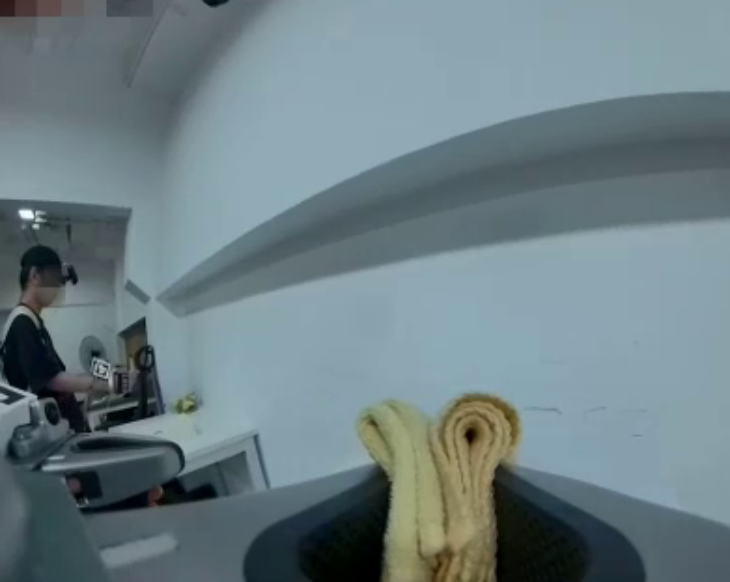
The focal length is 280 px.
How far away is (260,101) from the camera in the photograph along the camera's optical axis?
969mm

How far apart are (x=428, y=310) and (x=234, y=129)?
3.554 ft

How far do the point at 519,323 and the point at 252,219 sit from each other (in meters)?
0.802

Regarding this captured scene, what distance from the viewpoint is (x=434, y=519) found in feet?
0.217

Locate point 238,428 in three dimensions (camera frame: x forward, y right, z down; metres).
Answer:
(1.260, -0.633, 0.621)

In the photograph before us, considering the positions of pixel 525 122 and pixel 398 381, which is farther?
pixel 398 381

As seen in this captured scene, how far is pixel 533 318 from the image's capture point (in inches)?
18.77

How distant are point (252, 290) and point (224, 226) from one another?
300 mm

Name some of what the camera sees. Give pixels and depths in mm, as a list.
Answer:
- cloth (441, 467): 75 mm

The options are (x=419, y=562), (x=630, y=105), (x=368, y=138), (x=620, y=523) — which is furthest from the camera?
(x=368, y=138)

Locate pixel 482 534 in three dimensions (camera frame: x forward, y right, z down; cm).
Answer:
(6.6, 3.4, 8.0)

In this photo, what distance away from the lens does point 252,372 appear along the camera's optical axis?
4.017 ft

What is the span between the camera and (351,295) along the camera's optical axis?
818mm

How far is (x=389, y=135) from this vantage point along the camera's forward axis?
0.536 metres

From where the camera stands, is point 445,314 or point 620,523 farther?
point 445,314

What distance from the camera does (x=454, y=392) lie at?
1.902 feet

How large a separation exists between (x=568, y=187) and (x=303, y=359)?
2.967ft

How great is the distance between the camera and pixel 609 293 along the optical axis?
0.381 m
